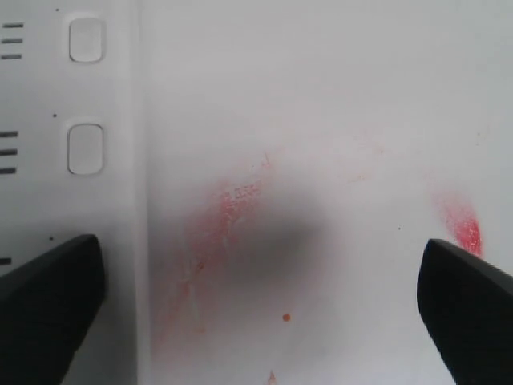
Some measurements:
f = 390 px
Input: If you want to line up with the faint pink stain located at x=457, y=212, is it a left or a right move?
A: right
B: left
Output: A: right
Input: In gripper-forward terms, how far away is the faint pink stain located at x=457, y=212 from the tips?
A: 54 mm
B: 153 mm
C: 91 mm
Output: A: 54 mm
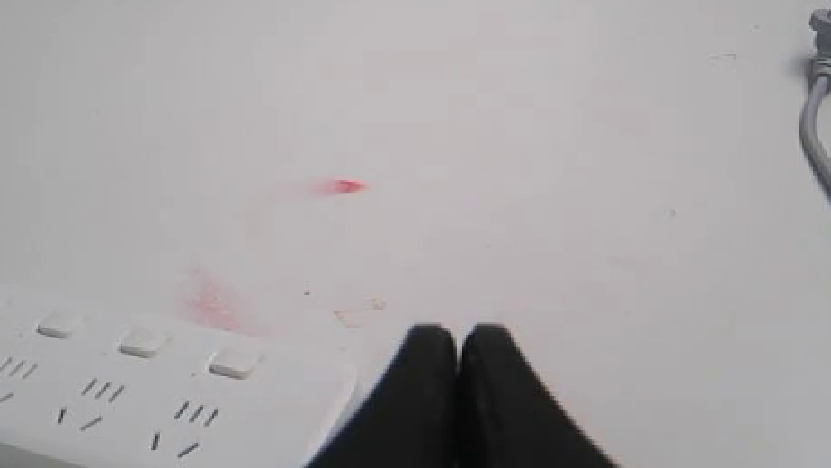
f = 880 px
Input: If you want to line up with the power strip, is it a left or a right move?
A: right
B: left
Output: B: left
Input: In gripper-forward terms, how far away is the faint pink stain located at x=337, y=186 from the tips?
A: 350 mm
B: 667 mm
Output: A: 350 mm
